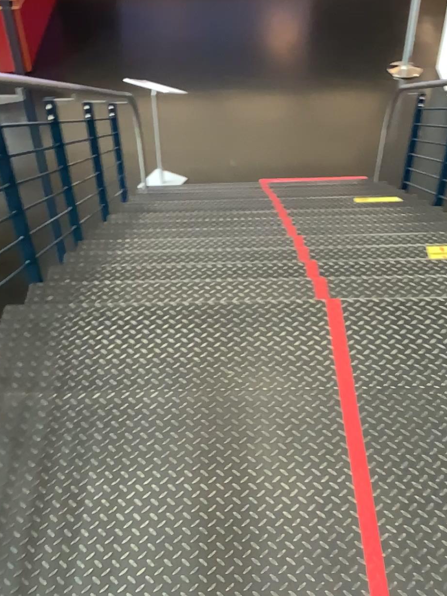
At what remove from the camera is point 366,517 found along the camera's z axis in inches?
81.3

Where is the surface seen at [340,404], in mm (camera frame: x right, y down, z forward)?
(318, 290, 2110)

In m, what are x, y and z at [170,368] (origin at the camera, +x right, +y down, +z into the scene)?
(-0.17, 0.23, 2.48)

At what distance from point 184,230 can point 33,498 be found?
230 cm

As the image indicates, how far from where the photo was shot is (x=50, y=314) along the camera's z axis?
2.80 metres

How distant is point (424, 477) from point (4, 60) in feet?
7.89

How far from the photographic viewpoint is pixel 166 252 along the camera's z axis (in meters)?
3.73

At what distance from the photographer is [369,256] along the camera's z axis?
11.5 ft

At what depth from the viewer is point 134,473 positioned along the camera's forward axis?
2.20 m

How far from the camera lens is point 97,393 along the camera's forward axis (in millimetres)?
2410

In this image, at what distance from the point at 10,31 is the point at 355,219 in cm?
217

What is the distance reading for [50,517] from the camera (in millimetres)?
2099

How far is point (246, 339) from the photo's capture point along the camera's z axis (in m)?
2.58

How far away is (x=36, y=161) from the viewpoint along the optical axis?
3131 mm

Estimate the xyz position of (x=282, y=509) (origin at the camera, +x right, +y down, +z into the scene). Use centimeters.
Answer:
(16, 57, 211)

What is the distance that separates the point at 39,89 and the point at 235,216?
1.83 meters
